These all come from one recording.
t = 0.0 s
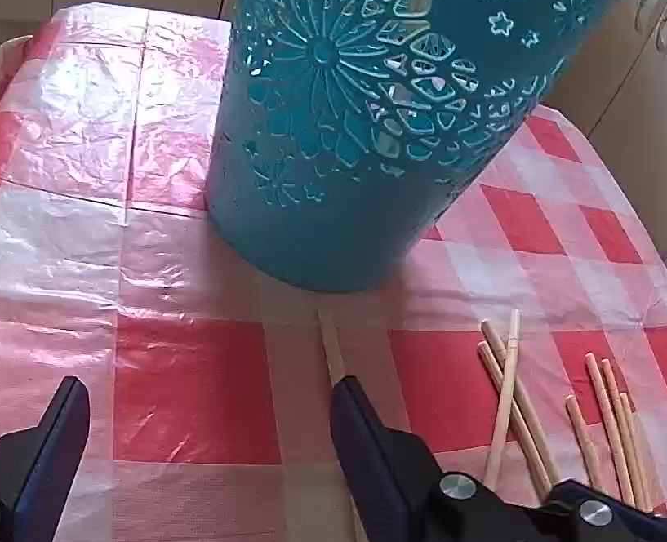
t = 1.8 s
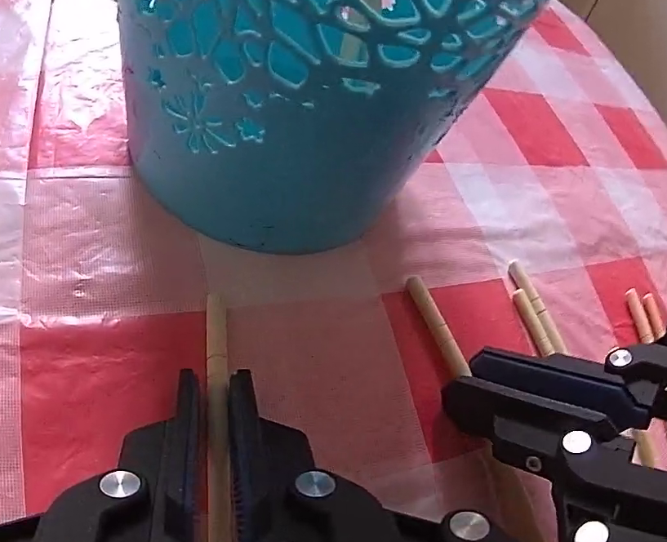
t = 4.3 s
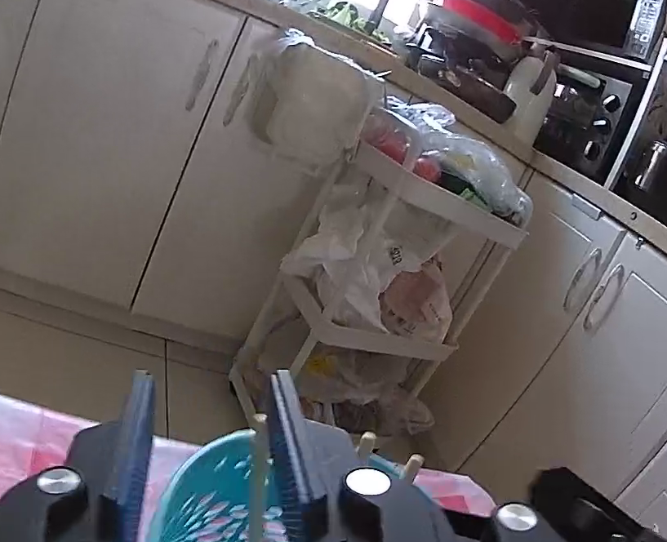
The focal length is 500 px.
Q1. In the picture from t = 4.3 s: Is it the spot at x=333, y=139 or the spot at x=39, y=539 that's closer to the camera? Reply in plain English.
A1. The spot at x=39, y=539 sits closer.

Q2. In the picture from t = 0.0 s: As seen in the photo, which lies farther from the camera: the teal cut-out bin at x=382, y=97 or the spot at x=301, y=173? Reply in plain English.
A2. It's the spot at x=301, y=173.

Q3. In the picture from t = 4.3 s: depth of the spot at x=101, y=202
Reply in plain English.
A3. Somewhere near 90.0 centimeters.

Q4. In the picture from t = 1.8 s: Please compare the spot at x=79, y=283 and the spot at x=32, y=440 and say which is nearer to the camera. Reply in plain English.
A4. Pretty sure it's the spot at x=32, y=440.

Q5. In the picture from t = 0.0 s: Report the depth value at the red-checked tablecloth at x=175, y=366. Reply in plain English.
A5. 16.4 centimeters or so.

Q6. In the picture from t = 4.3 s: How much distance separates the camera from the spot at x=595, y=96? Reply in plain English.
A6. Depth: 117.4 centimeters.

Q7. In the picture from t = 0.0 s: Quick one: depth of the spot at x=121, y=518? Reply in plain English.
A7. Estimated at 12.4 centimeters.

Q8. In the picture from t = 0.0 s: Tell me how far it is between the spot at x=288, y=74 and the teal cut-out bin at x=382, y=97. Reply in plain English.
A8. Just about 3.0 centimeters.

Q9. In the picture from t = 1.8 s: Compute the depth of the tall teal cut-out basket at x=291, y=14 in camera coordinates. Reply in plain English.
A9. I'd say 8.4 centimeters.

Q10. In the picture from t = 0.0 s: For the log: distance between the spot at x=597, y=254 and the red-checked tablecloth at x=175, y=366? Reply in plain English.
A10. About 30.6 centimeters apart.

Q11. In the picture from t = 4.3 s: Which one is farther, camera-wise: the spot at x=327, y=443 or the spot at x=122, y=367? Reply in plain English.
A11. The spot at x=122, y=367 is the more distant one.

